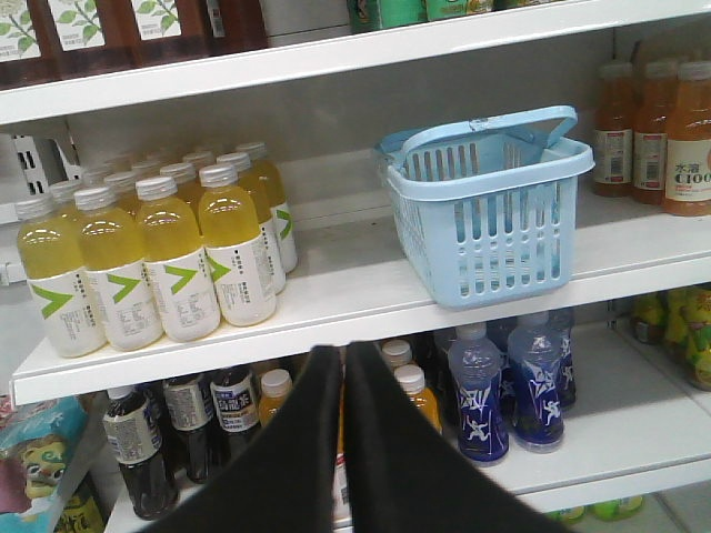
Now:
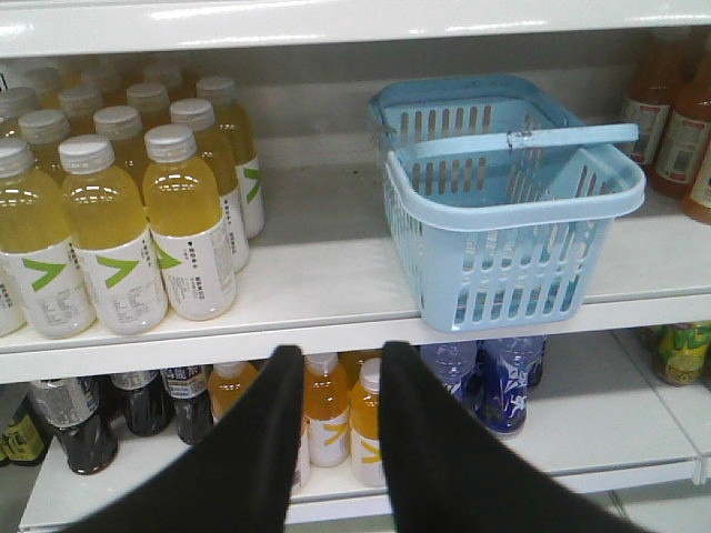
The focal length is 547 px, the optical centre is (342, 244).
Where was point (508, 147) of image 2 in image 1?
[471, 130]
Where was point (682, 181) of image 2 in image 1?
[657, 188]
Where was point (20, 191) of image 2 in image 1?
[106, 222]
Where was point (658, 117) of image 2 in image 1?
[624, 140]
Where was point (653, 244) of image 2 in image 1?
[637, 235]
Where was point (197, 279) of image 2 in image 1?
[243, 284]
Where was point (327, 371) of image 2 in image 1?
hidden
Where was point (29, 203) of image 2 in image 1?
[112, 231]
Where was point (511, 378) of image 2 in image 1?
[538, 381]
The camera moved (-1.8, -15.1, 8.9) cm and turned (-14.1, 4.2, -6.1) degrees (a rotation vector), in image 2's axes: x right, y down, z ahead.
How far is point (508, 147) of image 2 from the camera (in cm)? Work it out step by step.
In image 1: (471, 130)
Lens distortion: small
With the camera's turn undone = (471, 130) rotated by (14.1, -4.2, 6.1) degrees = (458, -4)
Parallax in y = -4 − 147 = -151 px
Pixels from centre = -4 − 244 = -248 px
Depth = (focal length × move down − pixels from centre × move ahead) / parallax = (547 × (-15.1) − (-248) × 8.9) / (-151) = (-8259.7 − (-2207.2)) / (-151) = -6052.5 / (-151) = 40.1 cm
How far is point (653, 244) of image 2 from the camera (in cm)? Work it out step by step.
In image 1: (637, 235)
Lens distortion: small
With the camera's turn undone = (637, 235) rotated by (14.1, -4.2, 6.1) degrees = (601, 130)
Parallax in y = 130 − 244 = -114 px
Pixels from centre = 130 − 244 = -114 px
Depth = (focal length × move down − pixels from centre × move ahead) / parallax = (547 × (-15.1) − (-114) × 8.9) / (-114) = (-8259.7 − (-1014.6)) / (-114) = -7245.1 / (-114) = 63.6 cm
